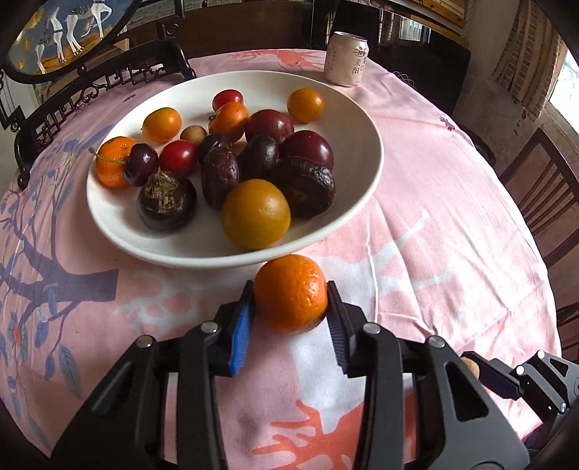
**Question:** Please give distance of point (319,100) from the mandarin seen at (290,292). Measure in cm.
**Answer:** about 18 centimetres

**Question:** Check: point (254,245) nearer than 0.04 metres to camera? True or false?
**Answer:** false

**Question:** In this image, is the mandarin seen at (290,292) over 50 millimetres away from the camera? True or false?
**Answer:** true

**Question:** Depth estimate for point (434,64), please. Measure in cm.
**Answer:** about 99 centimetres

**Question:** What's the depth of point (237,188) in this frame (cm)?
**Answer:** about 11 centimetres

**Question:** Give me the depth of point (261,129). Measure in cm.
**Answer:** about 15 centimetres

